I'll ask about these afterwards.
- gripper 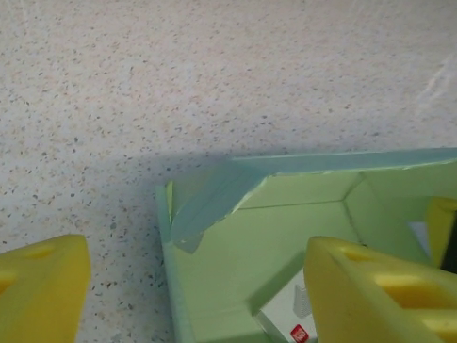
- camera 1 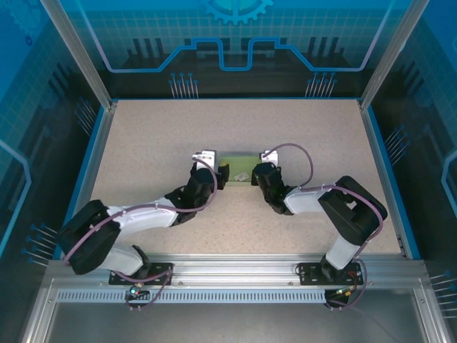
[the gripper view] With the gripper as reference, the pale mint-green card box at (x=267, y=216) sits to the right.
